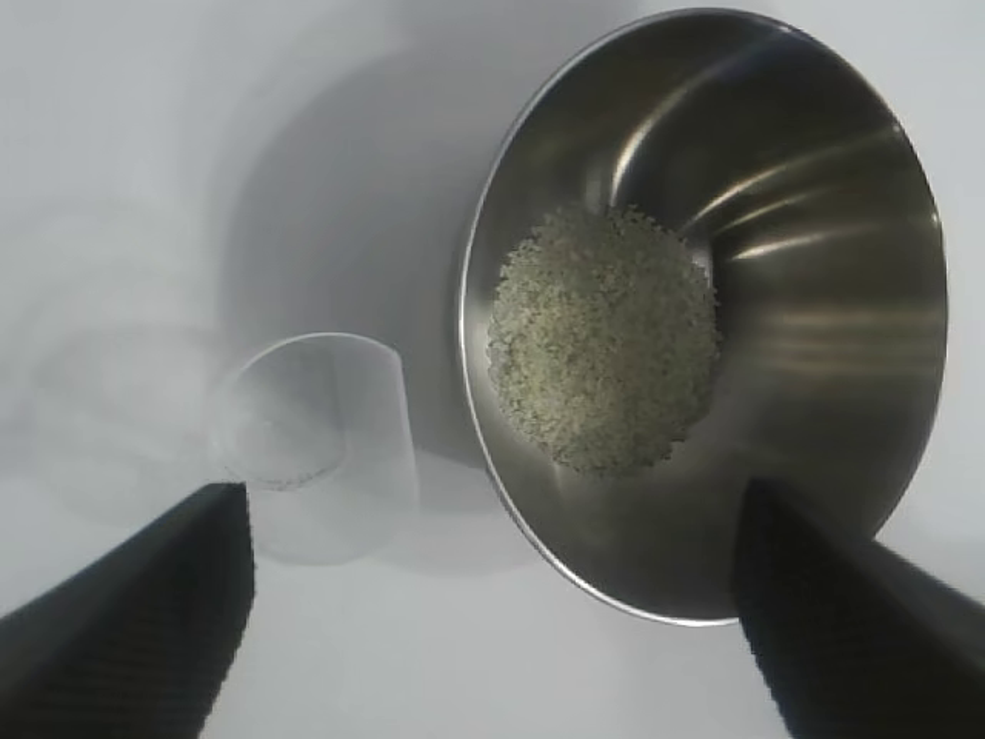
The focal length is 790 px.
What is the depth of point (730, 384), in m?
0.374
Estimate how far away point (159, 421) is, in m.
0.300
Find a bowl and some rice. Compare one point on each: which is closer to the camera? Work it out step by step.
Bowl: pixel (719, 122), depth: about 32.1 cm
Rice: pixel (604, 337), depth: about 36.9 cm
Compare the depths: 32.1 < 36.9
Closer to the camera: bowl
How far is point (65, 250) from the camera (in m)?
0.285
